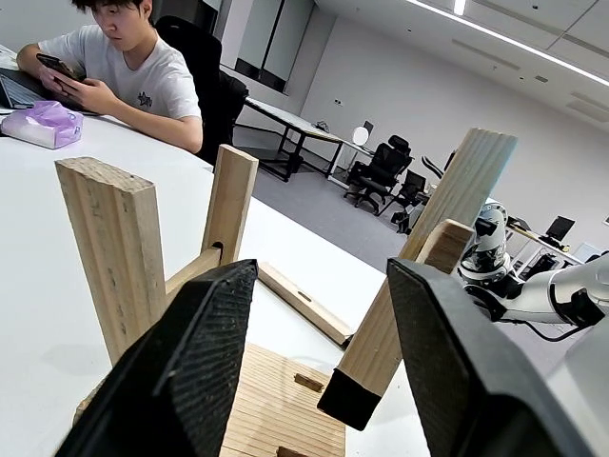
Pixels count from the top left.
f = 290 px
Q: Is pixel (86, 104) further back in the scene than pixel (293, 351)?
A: yep
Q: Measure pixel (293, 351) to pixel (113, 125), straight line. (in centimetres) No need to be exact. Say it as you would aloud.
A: eighty-nine centimetres
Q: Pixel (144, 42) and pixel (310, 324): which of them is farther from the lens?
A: pixel (144, 42)
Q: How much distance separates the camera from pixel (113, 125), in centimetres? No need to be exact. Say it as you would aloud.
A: eighty-six centimetres
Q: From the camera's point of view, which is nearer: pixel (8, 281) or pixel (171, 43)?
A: pixel (8, 281)
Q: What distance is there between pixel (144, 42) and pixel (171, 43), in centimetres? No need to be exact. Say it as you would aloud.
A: twenty-six centimetres
